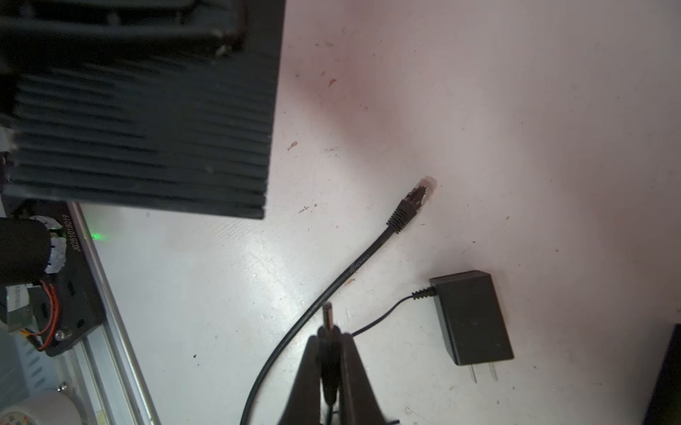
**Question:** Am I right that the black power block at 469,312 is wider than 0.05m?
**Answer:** no

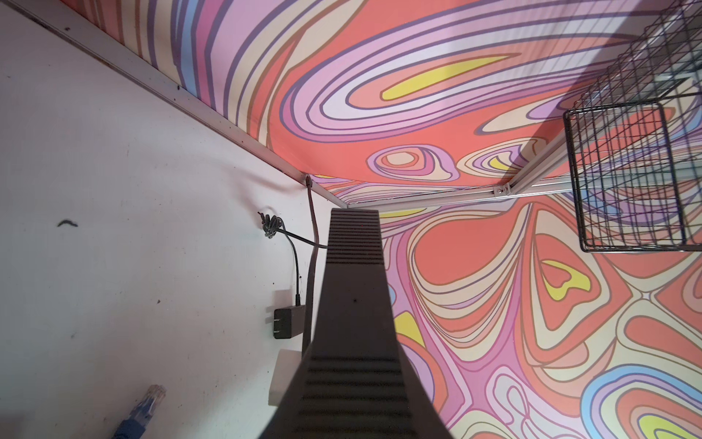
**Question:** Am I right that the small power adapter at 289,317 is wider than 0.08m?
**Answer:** no

